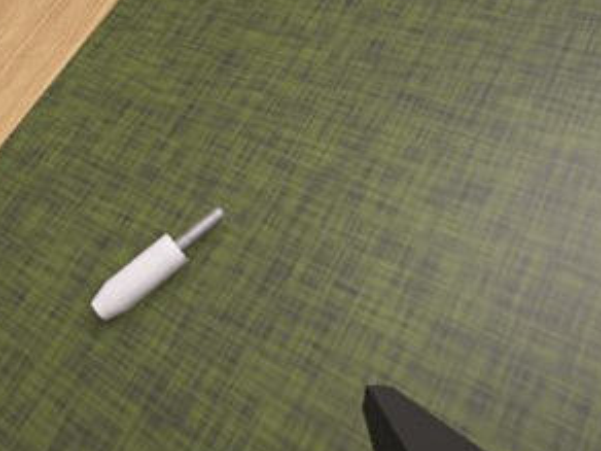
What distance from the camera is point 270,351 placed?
0.467 feet

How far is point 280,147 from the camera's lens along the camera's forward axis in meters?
0.171

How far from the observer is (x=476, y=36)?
0.597 ft

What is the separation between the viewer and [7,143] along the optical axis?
0.185m

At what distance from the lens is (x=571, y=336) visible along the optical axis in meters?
0.138

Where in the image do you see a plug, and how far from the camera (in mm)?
(149, 270), 145 mm

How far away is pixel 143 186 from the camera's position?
17.0 cm

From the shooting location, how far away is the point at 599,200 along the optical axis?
153 mm

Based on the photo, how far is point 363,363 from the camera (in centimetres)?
13.9
